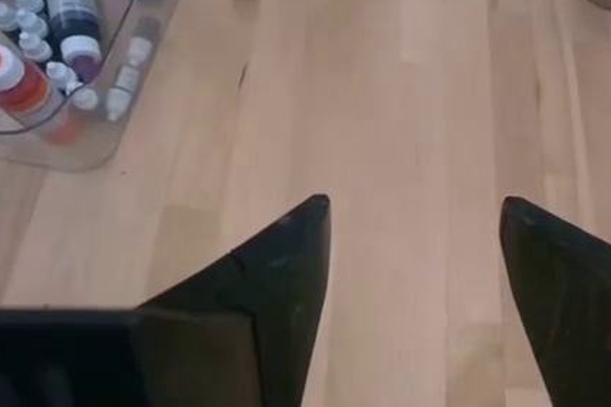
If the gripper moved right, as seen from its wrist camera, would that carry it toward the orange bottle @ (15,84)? no
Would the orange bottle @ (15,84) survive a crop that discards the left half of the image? no
